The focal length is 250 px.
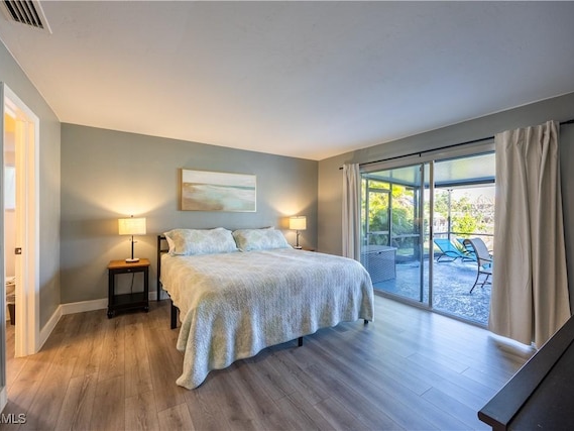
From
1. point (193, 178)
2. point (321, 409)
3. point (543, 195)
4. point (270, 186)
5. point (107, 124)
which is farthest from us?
point (270, 186)

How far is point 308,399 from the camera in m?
1.75

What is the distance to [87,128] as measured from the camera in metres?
3.17

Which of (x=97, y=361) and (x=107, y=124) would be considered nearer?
(x=97, y=361)

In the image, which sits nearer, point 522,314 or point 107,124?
point 522,314

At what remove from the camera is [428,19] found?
1.48 m

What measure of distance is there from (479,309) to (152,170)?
499cm

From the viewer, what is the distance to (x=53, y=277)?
2787 millimetres

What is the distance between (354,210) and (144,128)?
3.42 meters

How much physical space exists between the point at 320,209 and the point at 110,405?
426cm

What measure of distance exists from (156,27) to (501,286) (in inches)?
148

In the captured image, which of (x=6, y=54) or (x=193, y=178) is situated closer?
(x=6, y=54)

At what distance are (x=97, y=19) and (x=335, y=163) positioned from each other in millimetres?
3965

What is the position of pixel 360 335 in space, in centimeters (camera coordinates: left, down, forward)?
(-78, 128, 269)

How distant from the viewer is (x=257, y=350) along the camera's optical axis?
2.08 m

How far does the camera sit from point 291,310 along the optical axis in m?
2.31

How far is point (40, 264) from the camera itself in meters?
2.34

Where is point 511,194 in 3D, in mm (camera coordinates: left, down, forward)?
(-2288, -216, 2635)

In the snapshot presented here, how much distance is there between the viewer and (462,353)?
2.39 m

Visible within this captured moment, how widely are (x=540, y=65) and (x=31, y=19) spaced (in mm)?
3435

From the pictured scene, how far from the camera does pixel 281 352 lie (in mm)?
2347

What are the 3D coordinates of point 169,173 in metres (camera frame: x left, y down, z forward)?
(1.76, -0.64, 3.71)

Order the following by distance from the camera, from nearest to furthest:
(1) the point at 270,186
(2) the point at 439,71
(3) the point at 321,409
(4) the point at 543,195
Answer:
(3) the point at 321,409, (2) the point at 439,71, (4) the point at 543,195, (1) the point at 270,186
